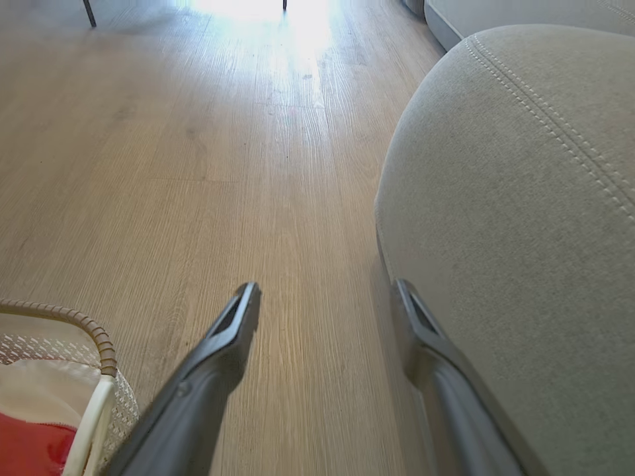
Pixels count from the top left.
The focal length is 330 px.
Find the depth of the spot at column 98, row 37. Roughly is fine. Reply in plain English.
It's roughly 100 centimetres from the lens.
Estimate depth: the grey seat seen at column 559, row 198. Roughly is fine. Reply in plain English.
Looks like 17 centimetres.
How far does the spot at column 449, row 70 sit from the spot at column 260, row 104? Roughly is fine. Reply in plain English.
About 62 centimetres, straight-line.
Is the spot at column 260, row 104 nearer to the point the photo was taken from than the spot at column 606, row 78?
no
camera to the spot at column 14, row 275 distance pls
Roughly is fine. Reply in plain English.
I'd say 46 centimetres.
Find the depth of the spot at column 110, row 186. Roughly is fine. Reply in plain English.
59 centimetres.
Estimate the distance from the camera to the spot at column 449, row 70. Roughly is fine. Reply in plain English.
Around 28 centimetres.
